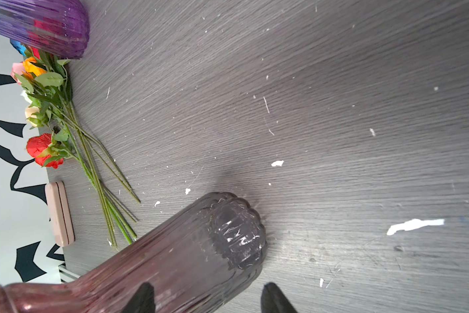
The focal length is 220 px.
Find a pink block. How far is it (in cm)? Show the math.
Location: (58, 212)
Opposite edges: (53, 182), (66, 245)
Size in pixels = √((66 - 53)² + (245 - 182)²) = 64 px
Physical size ≈ 16.8 cm
Distance from the camera = focal length · physical size / size in pixels = 220 · 16.8 / 64 = 57.8 cm
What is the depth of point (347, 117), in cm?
18.4
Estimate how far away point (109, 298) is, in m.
0.151
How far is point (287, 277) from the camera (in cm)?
24.0
